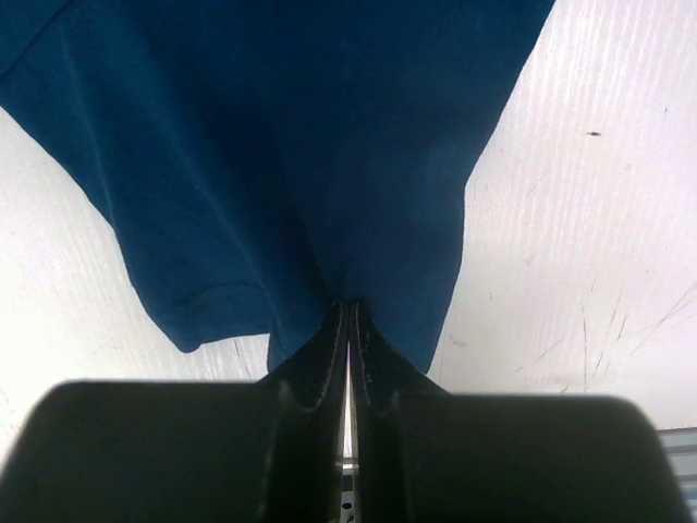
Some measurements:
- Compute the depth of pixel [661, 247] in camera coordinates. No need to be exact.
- 19 cm
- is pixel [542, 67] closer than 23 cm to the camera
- yes
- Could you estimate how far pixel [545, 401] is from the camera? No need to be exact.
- 3 cm
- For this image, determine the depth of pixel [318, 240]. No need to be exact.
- 18 cm
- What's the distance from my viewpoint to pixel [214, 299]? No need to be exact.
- 19 cm
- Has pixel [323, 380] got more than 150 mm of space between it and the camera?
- no
